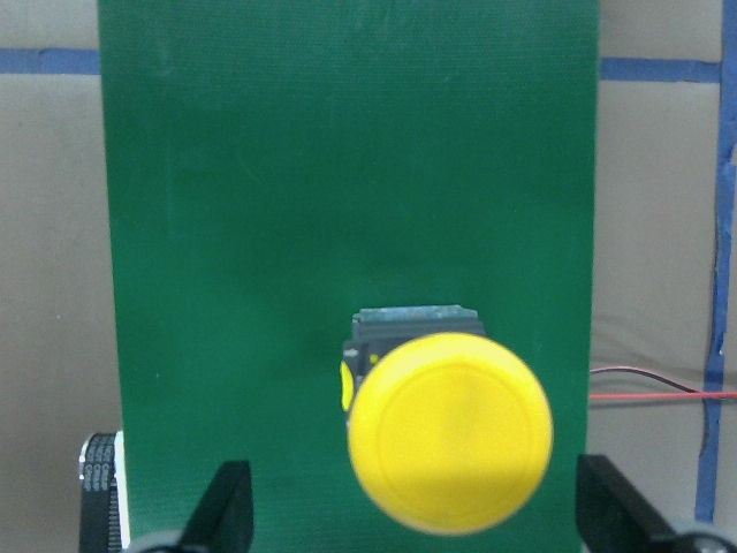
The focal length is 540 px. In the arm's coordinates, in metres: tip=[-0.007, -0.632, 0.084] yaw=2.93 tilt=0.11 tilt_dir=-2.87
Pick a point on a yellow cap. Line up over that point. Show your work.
Yellow cap: pixel (451, 426)
Where the gripper would land: (410, 469)
Error right in the picture ≈ 0.005 m
Error up in the picture ≈ 0.026 m
Picture right, in the arm's axes = (cos(yaw), sin(yaw)) = (cos(2.93), sin(2.93)) = (-0.978, 0.210)
Picture up, in the arm's axes = (-sin(yaw), cos(yaw)) = (-0.210, -0.978)
Move = error right × picture right + error up × picture up = 0.005 × (-0.978, 0.210) + 0.026 × (-0.210, -0.978) = (-0.010, -0.024) m
Goal = tip + move = (-0.007, -0.632) + (-0.010, -0.024) = (-0.017, -0.656) m
Length of the move = √((-0.010)² + (-0.024)²) = 0.026 m
Lined up to begin with (within 0.02 m)? 0.026 ≥ 0.02, so no
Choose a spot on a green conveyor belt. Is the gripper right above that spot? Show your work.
Green conveyor belt: pixel (320, 160)
Where the gripper would land: (410, 469)
Error right in the picture ≈ -0.023 m
Error up in the picture ≈ 0.093 m
Picture right, in the arm's axes = (cos(yaw), sin(yaw)) = (cos(2.93), sin(2.93)) = (-0.978, 0.210)
Picture up, in the arm's axes = (-sin(yaw), cos(yaw)) = (-0.210, -0.978)
Move = error right × picture right + error up × picture up = -0.023 × (-0.978, 0.210) + 0.093 × (-0.210, -0.978) = (0.003, -0.096) m
Goal = tip + move = (-0.007, -0.632) + (0.003, -0.096) = (-0.004, -0.728) m
Length of the move = √(0.003² + (-0.096)²) = 0.096 m
Lined up (within 0.02 m)? 0.096 ≥ 0.02, so no
